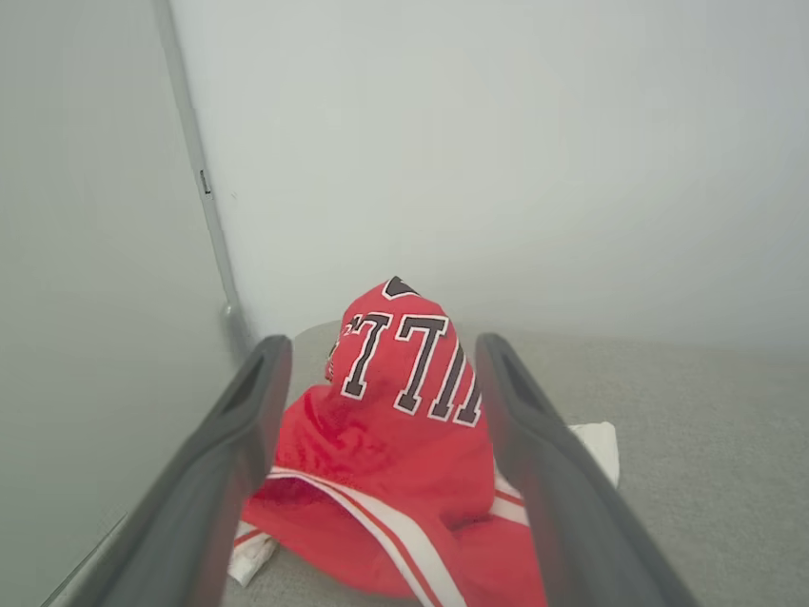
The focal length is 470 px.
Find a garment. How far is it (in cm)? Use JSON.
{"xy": [386, 501], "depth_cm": 23.5}
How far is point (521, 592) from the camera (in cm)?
19.6
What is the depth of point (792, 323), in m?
0.564
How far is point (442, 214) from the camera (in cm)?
63.7
